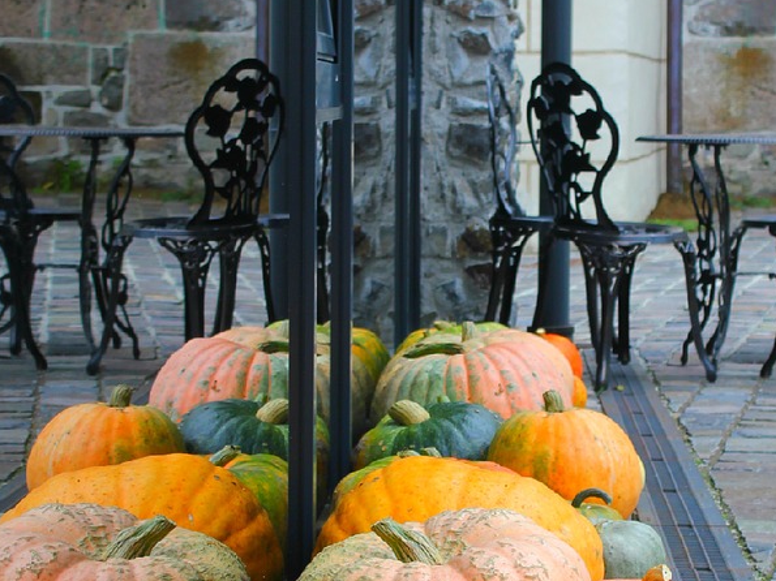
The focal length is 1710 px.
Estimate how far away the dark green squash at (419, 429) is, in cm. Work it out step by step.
Opposite edges: (364, 434), (501, 426)
Actual size ≈ 34.5 cm
Apparent size = √((501 − 364)² + (434 − 426)²) = 137 px
Depth = focal length × actual size / apparent size = 1710 × 34.5 / 137 = 430.6 cm
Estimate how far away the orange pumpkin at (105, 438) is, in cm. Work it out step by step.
Opposite edges: (25, 465), (178, 426)
Actual size ≈ 28.3 cm
Apparent size = √((178 − 25)² + (465 − 426)²) = 158 px
Depth = focal length × actual size / apparent size = 1710 × 28.3 / 158 = 306.3 cm
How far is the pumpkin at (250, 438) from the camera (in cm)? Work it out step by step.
Opposite edges: (179, 421), (327, 477)
Actual size ≈ 35.2 cm
Apparent size = √((327 − 179)² + (477 − 421)²) = 158 px
Depth = focal length × actual size / apparent size = 1710 × 35.2 / 158 = 381.0 cm
